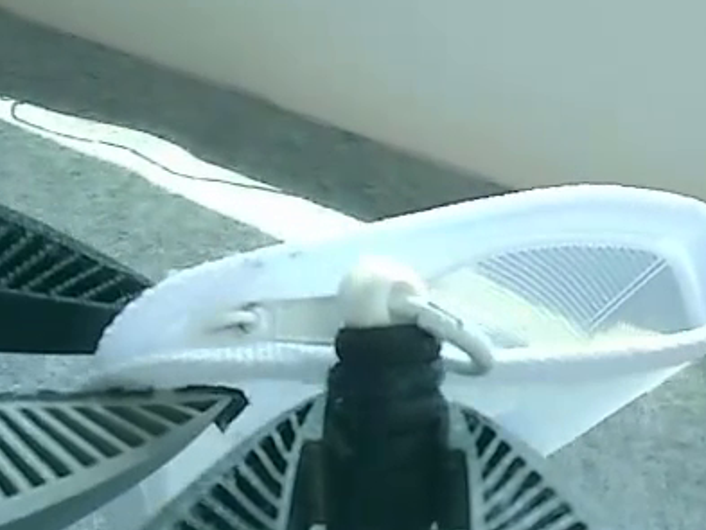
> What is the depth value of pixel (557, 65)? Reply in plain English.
Depth: 19 in.
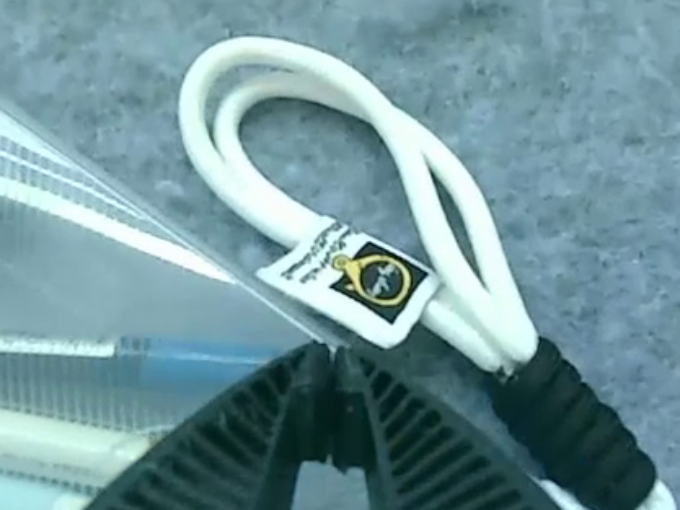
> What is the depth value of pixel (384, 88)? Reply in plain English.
Depth: 6 in.
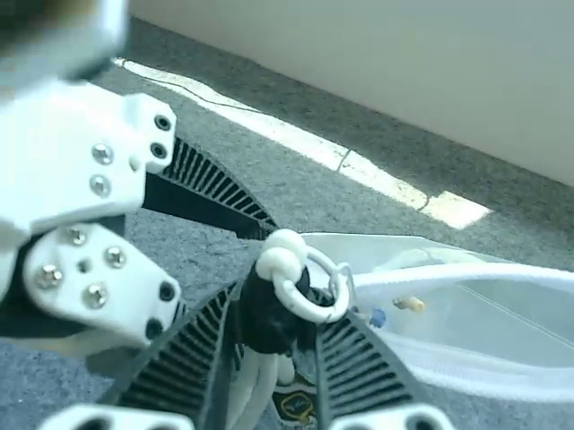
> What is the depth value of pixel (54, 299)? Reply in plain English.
Depth: 4 in.
